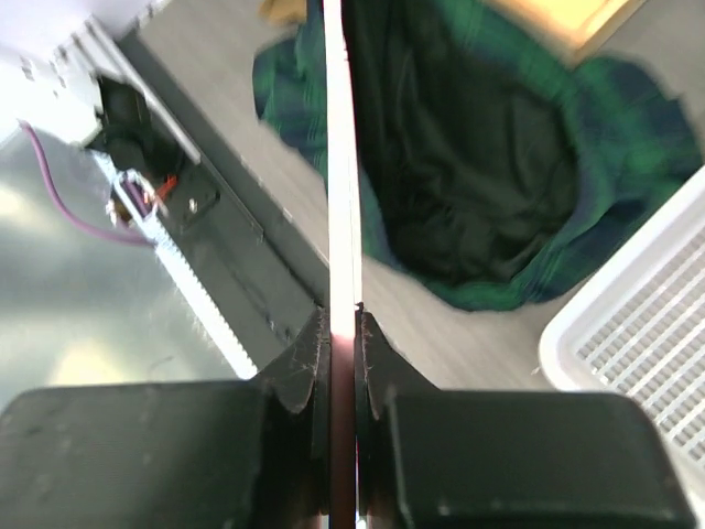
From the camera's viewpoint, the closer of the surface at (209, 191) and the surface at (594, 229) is the surface at (594, 229).
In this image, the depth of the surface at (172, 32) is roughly 65.0 centimetres.
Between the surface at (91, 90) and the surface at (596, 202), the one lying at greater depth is the surface at (91, 90).
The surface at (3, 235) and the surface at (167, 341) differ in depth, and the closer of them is the surface at (167, 341).
